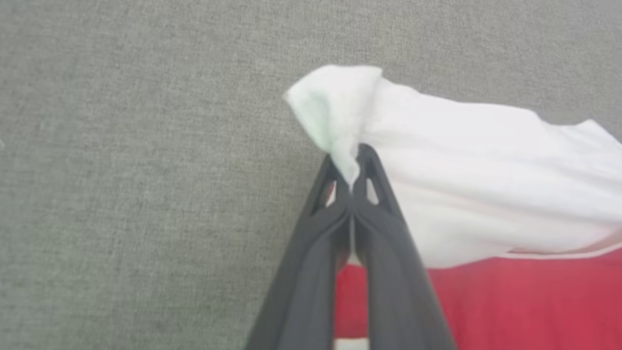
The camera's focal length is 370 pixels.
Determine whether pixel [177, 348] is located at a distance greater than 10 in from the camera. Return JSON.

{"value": false}

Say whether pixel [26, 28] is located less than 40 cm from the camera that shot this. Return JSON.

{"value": true}

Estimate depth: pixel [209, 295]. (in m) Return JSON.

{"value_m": 0.179}

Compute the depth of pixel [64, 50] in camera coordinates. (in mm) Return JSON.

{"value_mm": 203}

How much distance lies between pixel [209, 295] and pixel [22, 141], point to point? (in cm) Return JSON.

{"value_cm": 11.2}

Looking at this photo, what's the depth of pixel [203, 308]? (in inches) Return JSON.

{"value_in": 7.0}

